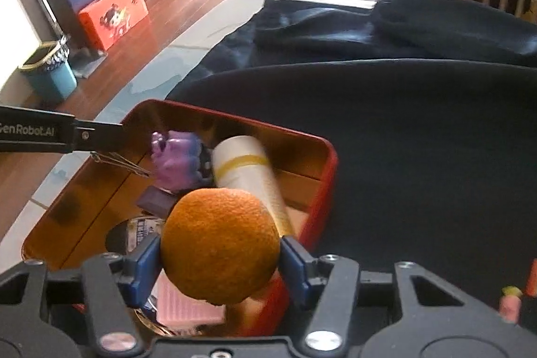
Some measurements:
Euclidean the orange at (220, 238)–the dark cloth at (459, 116): 12 inches
viewer distance to the dark cloth at (459, 116): 11 inches
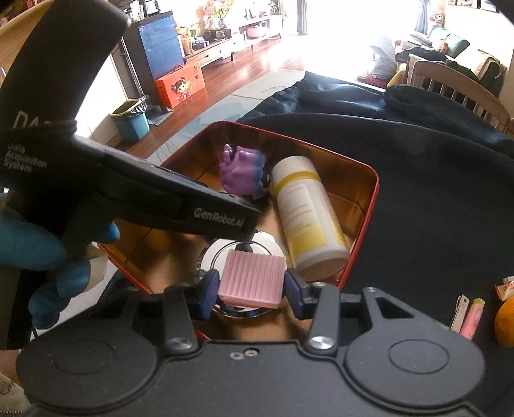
viewer distance to the pink ribbed block at (252, 278): 5 inches
